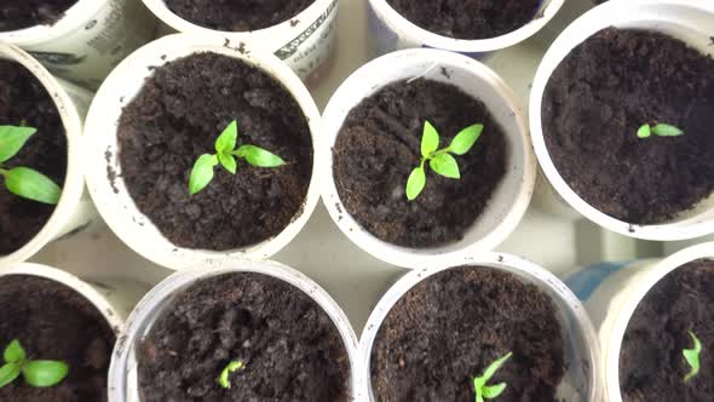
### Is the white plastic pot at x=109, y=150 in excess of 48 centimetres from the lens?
No

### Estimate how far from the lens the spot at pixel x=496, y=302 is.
26.6 centimetres

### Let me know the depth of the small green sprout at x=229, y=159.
25.2 centimetres

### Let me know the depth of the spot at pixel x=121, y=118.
26.6 centimetres

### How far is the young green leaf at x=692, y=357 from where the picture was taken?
25.7 centimetres

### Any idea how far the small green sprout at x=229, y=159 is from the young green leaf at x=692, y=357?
20.7 centimetres

